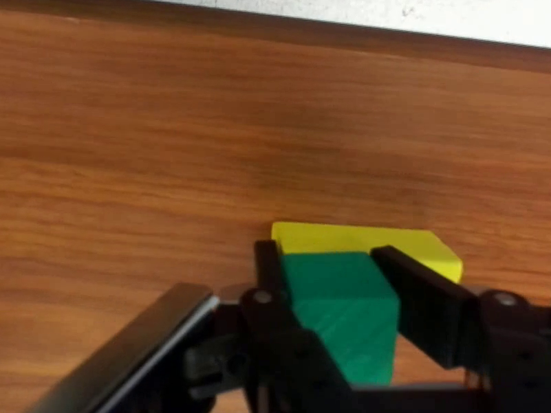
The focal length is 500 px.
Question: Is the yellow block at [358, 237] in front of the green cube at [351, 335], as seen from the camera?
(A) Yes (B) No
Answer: B

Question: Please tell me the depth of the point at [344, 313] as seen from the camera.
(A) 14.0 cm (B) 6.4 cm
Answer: A

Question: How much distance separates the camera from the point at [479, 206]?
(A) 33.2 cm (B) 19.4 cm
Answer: B

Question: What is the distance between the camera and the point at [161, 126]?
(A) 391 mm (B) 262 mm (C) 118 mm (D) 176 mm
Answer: D

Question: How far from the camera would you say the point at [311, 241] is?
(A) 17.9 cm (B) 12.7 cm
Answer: A

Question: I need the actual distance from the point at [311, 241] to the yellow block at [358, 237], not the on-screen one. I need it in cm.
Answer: 1.8 cm

